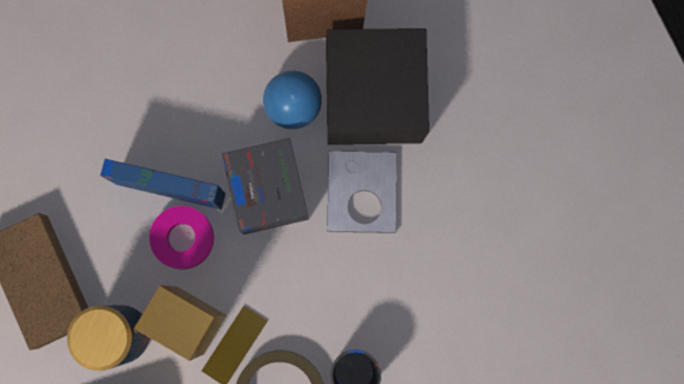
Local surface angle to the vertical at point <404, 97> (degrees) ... 90
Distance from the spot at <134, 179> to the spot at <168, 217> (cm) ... 8.3
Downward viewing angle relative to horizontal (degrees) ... 84
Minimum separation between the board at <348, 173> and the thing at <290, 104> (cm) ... 3.9
